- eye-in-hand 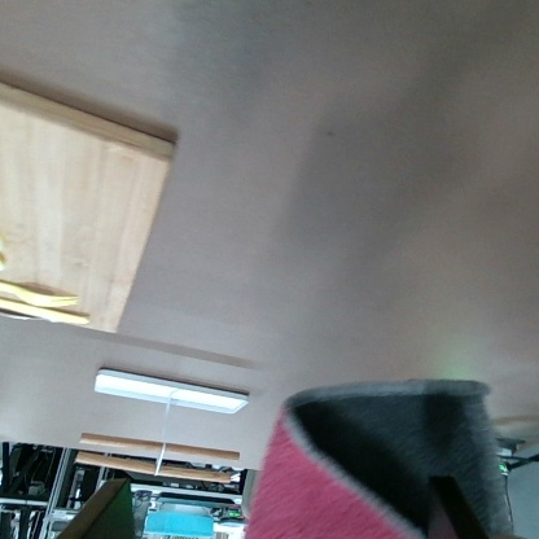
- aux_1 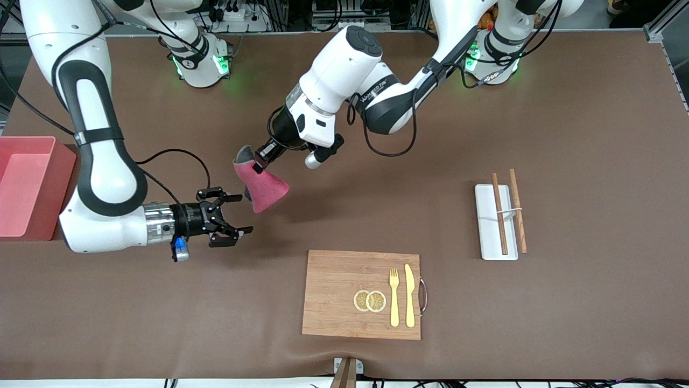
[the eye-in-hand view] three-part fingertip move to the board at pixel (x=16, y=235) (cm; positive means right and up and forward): [-23.8, 8.4, 26.8]
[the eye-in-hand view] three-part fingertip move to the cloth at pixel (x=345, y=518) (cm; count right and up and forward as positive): [2.3, -3.4, 3.6]
